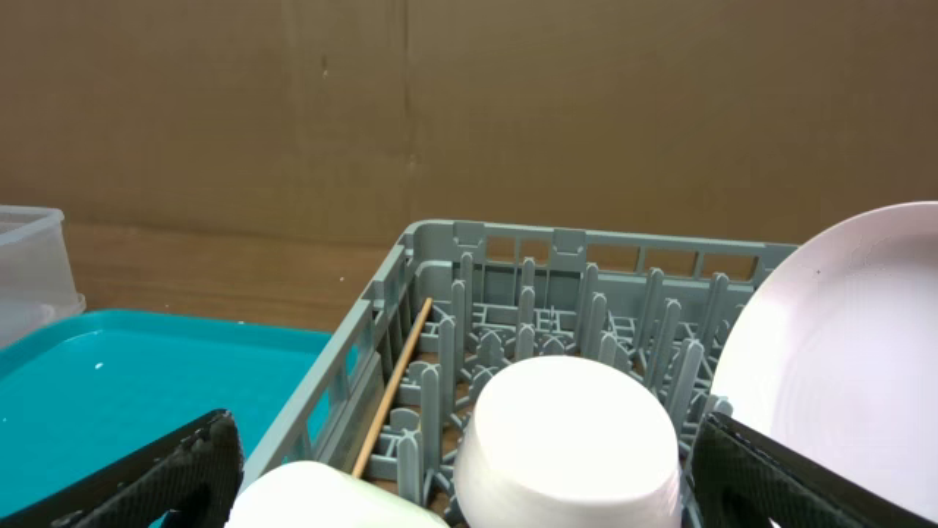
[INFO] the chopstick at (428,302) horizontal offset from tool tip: 3.7cm left.
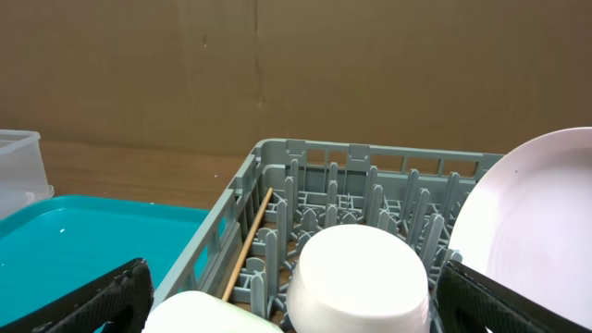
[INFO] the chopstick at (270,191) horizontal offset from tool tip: 3.7cm left.
